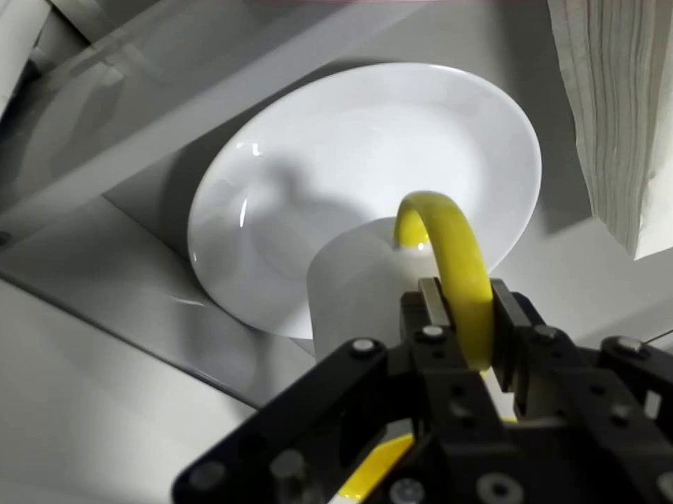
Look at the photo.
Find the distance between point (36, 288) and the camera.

The depth is 15.6 cm.

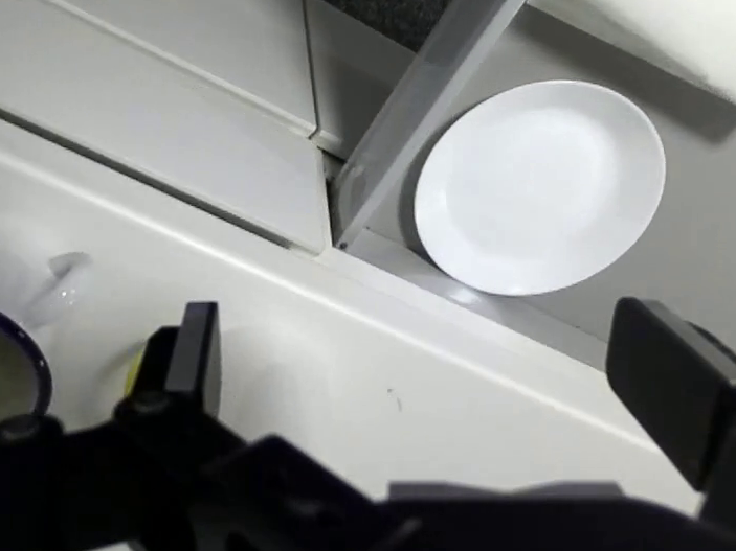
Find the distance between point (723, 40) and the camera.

The depth is 48.3 cm.

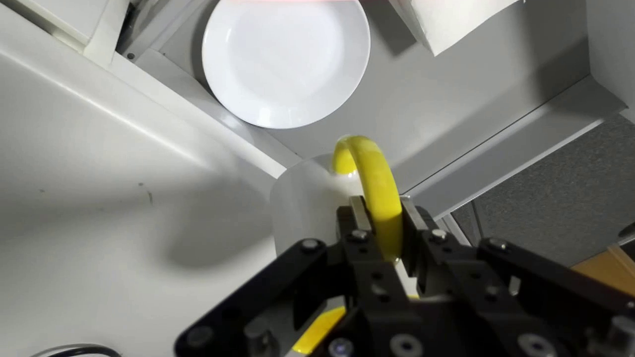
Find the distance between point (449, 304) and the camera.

The depth is 9.2 cm.

